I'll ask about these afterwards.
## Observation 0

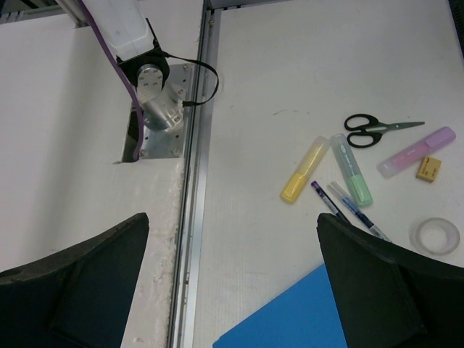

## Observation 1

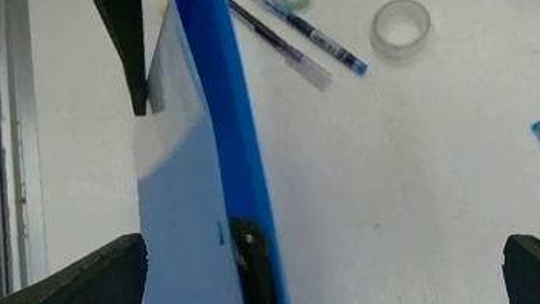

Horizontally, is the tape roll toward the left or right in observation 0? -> right
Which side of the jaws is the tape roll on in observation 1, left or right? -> right
